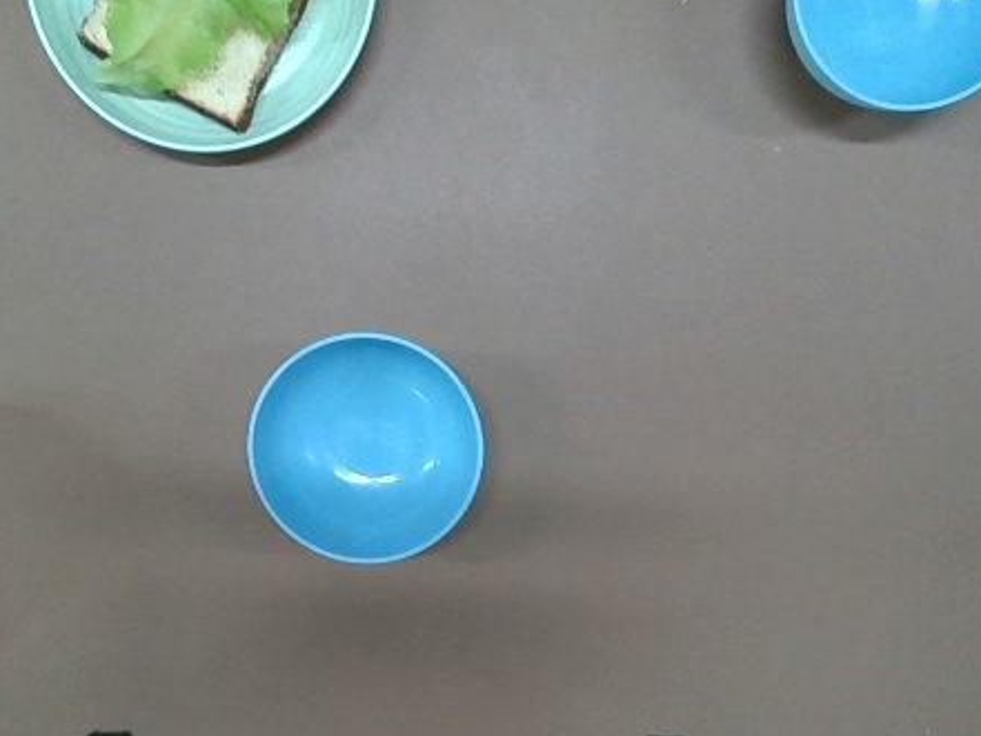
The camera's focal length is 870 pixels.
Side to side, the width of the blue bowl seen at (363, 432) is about five inches.
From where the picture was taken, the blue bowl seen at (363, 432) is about twenty-one inches away.
